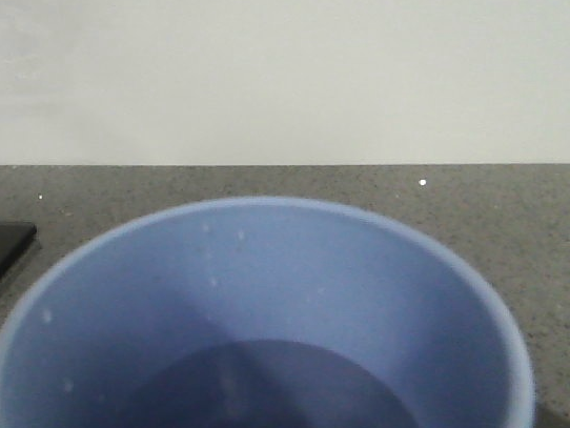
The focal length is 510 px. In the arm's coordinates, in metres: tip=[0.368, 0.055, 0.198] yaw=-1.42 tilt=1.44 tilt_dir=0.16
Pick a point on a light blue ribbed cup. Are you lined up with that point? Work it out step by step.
Light blue ribbed cup: at (183, 281)
Where the gripper would land if lowered vertically: (241, 384)
Offset right in the picture ≈ -0.010 m
Offset up in the picture ≈ 0.007 m
Picture right, in the arm's axes = (cos(yaw), sin(yaw)) = (cos(-1.42), sin(-1.42)) = (0.150, -0.989)
Picture up, in the arm's axes = (-sin(yaw), cos(yaw)) = (0.989, 0.150)
Move = offset right * picture right + offset up * picture up = -0.010 * (0.150, -0.989) + 0.007 * (0.989, 0.150) = (0.005, 0.011) m
Target = tip + move = (0.368, 0.055) + (0.005, 0.011) = (0.373, 0.066) m
Length of the move = sqrt(0.005^2 + 0.011^2) = 0.012 m
Lined up (within 0.02 m)? 0.012 < 0.02, so yes
